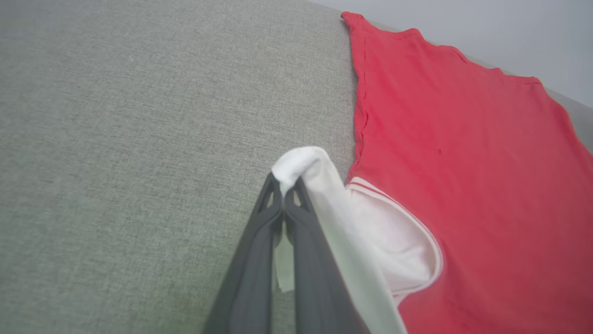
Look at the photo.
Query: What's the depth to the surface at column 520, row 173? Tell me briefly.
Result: That's 21.3 cm.
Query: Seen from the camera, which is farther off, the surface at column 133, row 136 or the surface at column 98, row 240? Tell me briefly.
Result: My answer is the surface at column 133, row 136.
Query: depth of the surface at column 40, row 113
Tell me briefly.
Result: Close to 14.7 cm.
